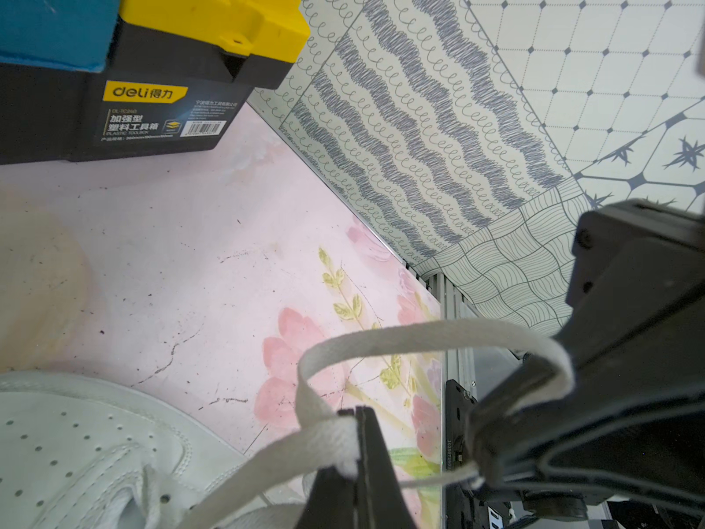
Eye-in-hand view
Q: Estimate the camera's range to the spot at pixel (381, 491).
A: It's roughly 0.064 meters from the lens.
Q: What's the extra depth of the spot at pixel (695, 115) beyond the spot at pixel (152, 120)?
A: It's 0.132 meters deeper.
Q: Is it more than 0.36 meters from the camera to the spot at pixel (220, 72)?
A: no
